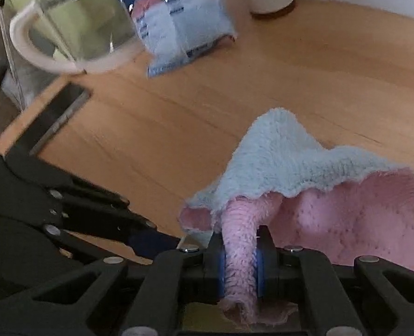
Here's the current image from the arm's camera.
how far between the cloth at (316, 188) and the spot at pixel (42, 35)
I need it in centimeters.

approx. 51.0cm

Depth estimate for the cloth at (316, 188), please. I need it in centimeters.

approx. 12.4cm

how far away is the spot at pixel (212, 269) from the camera in this shot
I need it in centimeters.

approx. 9.4cm

Judging by depth only, is the spot at pixel (33, 58) nearer to the viewer than the spot at pixel (384, 12)?

nope

Report the depth value at the spot at pixel (42, 35). I need it in centimeters.

approx. 47.3cm

Work out how much farther the spot at pixel (274, 79) lies from the camera than the spot at pixel (147, 280) does. I need it in centimeters.

approx. 27.3cm

